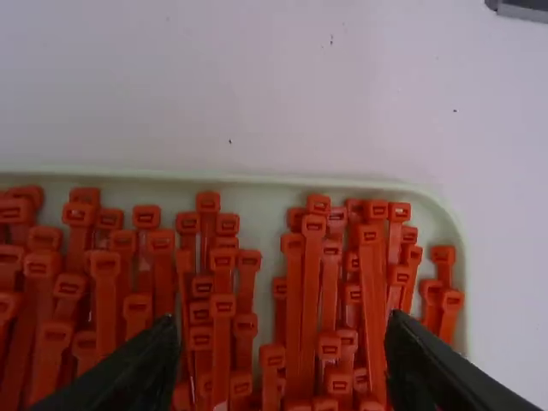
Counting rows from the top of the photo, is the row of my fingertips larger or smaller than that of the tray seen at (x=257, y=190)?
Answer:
larger
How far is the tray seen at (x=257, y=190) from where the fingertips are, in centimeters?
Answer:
6.2
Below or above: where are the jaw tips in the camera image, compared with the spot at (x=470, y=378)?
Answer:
above
